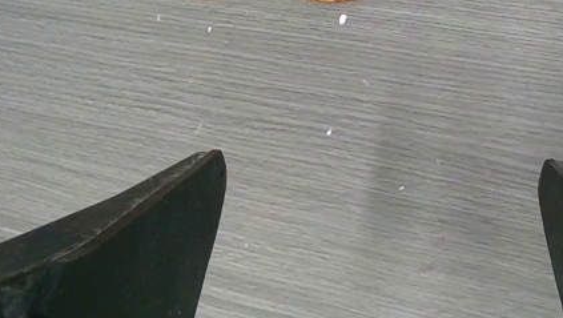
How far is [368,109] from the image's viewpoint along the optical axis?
0.31 meters

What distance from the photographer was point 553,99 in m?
0.27

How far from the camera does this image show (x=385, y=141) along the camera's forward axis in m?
0.30

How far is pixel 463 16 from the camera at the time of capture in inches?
11.22

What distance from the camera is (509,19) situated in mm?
276

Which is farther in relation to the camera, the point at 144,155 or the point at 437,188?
the point at 144,155

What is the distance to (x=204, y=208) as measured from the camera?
145 mm

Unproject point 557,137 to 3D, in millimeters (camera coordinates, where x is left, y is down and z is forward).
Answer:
(-137, -10, 268)

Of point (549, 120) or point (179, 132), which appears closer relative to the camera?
point (549, 120)

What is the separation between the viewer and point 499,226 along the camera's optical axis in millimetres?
279

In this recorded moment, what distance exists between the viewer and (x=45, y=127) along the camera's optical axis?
15.22 inches

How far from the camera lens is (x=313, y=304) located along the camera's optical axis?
0.32m

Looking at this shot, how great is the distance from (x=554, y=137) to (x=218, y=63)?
19.0cm

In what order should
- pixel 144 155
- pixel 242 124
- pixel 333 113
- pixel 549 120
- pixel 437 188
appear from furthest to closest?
pixel 144 155, pixel 242 124, pixel 333 113, pixel 437 188, pixel 549 120

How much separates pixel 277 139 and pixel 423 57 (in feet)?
0.30

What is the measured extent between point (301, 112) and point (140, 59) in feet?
0.35

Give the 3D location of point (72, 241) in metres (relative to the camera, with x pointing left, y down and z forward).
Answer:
(0.032, 0.012, 0.098)

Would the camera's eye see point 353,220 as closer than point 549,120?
No

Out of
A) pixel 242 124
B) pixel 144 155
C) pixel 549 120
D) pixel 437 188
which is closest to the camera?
pixel 549 120

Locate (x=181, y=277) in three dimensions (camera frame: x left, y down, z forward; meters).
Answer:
(0.020, 0.025, 0.132)

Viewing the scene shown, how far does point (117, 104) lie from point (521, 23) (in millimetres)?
239

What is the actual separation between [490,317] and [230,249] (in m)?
0.14

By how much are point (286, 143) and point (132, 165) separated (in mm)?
98
